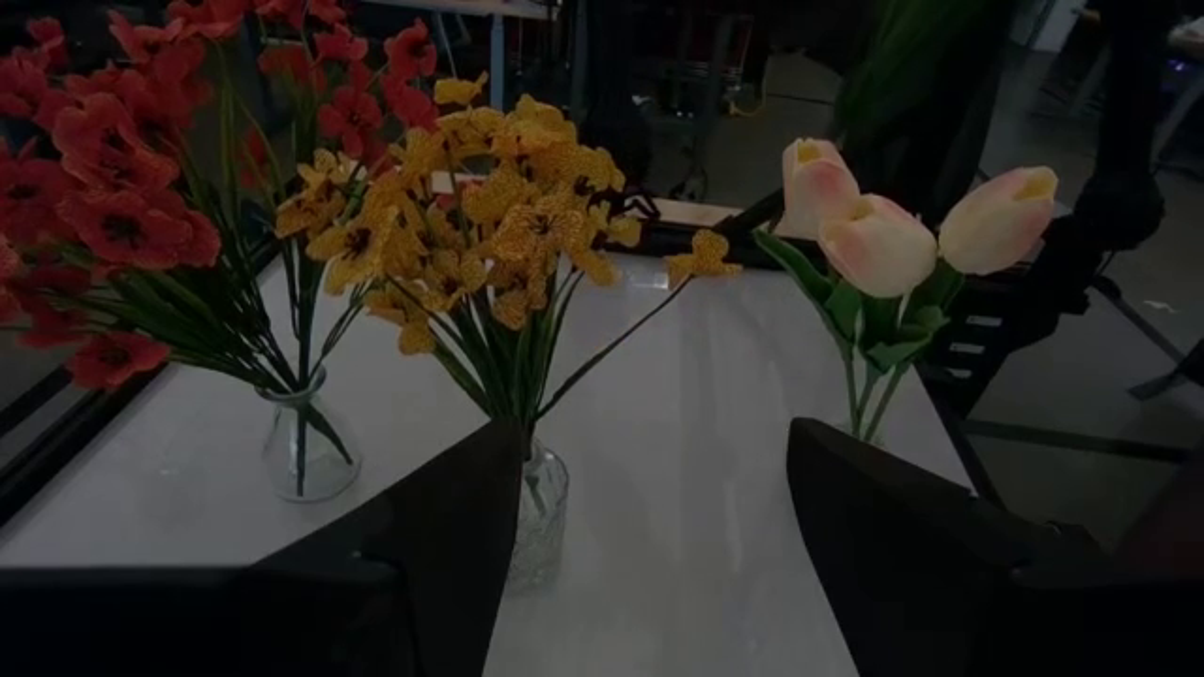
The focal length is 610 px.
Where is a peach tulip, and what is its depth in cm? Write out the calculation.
Location: (998, 222)
Edges: (974, 190), (1031, 247)
Size in pixels = √((1031 - 974)² + (247 - 190)²) = 81 px
Real size ≈ 2.9 cm
Depth = focal length × real size / size in pixels = 610 × 2.9 / 81 = 21.8 cm
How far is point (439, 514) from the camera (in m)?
0.069
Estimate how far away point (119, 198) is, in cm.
21.5
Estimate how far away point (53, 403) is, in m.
0.479
